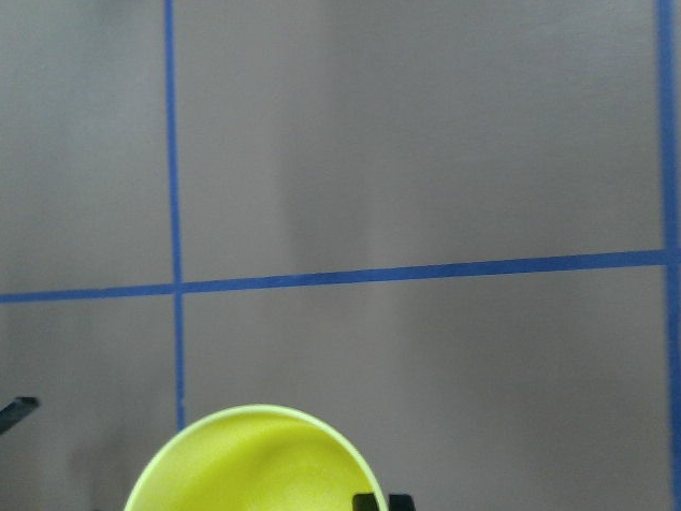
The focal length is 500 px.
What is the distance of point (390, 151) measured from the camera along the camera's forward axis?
0.39m

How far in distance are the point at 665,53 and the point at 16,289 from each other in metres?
0.63

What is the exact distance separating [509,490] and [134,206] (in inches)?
16.07

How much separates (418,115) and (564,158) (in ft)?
0.36

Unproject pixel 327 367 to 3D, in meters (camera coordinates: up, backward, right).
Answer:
(-0.092, -0.408, -0.011)

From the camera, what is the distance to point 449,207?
1.223ft

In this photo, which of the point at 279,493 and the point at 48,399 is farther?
the point at 48,399

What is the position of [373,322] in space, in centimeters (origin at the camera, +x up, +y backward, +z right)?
(-5.3, -39.3, 2.6)

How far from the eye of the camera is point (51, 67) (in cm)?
52.8

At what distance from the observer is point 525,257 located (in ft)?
1.16

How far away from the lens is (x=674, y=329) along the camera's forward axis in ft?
1.05

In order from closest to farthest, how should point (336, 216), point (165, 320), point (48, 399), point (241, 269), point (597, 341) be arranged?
point (597, 341), point (336, 216), point (241, 269), point (165, 320), point (48, 399)

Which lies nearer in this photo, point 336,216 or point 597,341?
point 597,341

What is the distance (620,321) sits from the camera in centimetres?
33.0

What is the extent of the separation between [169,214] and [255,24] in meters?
0.19

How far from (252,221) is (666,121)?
1.038 feet

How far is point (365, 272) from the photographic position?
0.40 m

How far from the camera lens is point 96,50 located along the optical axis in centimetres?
50.5

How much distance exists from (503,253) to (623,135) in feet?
0.36

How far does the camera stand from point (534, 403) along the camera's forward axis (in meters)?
0.35

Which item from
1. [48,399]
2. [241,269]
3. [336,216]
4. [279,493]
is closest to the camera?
[279,493]

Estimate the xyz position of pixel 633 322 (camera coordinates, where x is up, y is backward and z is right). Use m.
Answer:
(-0.044, -0.328, 0.194)

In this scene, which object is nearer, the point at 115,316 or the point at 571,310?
the point at 571,310
